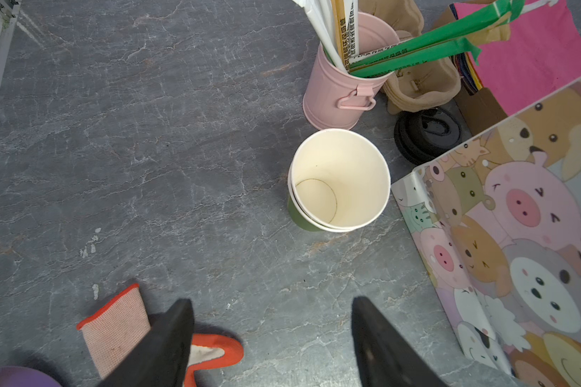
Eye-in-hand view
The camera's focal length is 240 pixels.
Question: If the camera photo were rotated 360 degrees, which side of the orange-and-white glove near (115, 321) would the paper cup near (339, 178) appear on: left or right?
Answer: right

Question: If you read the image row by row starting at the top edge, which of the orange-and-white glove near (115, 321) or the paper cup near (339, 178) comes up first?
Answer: the paper cup

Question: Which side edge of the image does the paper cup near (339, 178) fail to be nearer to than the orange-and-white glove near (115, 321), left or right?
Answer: left

